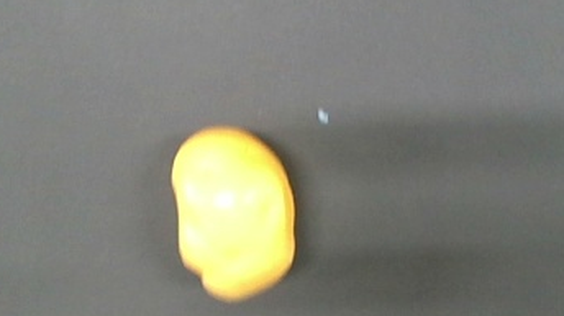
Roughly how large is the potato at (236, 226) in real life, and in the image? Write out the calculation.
Real span ≈ 9.6 cm
Edges: (226, 127), (244, 298)
Apparent span = sqrt((244 - 226)^2 + (298 - 127)^2) = 172 px
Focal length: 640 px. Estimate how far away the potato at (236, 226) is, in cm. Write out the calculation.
Distance = focal length * real span / apparent span = 640 * 9.6 / 172 = 35.7 cm
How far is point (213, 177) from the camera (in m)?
0.331
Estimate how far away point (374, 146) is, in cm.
37.2
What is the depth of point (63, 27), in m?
0.351
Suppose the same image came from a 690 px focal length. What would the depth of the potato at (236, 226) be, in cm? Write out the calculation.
Distance = focal length * real span / apparent span = 690 * 9.6 / 172 = 38.5 cm
